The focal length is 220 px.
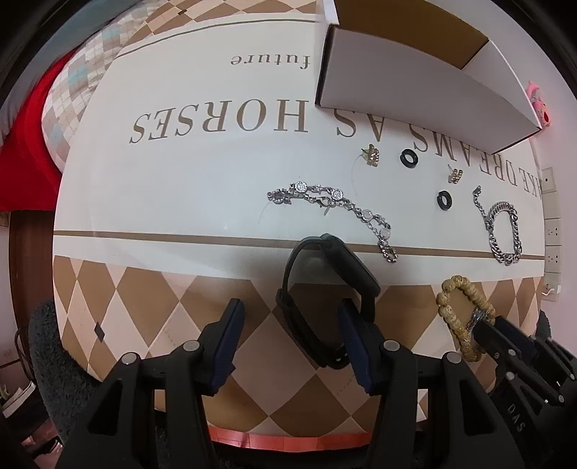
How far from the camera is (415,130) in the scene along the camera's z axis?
0.433 feet

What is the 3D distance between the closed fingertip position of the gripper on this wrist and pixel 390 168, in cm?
10.9

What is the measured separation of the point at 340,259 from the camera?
3.96 inches

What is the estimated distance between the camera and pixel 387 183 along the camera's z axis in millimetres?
130

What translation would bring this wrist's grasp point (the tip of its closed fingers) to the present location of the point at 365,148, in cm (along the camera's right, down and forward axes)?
(5.1, -9.9, 0.0)

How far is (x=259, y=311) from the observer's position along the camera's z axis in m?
0.127

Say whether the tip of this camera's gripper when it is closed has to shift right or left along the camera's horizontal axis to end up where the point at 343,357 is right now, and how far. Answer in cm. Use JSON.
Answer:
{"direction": "right", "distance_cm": 3.3}

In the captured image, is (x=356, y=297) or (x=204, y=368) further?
(x=356, y=297)

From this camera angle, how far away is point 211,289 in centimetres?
12.7

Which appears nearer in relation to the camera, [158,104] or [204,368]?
[204,368]

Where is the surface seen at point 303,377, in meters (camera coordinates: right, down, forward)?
(0.009, 0.087, 0.126)

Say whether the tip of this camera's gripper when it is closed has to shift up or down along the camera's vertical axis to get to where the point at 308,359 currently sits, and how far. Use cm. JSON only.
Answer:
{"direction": "down", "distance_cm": 3.8}

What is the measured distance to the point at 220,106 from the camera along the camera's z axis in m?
0.131

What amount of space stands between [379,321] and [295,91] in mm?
168

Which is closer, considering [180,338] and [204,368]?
[204,368]

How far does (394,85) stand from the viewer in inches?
3.85

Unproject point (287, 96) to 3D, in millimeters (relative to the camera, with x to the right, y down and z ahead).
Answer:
(-1, -105, 132)

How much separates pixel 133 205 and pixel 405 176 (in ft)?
0.629

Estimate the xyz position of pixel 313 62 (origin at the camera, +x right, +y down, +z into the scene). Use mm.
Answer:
(19, -148, 133)

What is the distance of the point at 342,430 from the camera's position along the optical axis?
124 millimetres

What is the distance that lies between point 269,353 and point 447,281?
133 mm

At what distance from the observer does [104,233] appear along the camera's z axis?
0.127 metres

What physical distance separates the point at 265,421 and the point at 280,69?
26.6cm

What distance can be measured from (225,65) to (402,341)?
0.251 meters

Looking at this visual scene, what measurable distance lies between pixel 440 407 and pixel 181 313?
0.476 ft
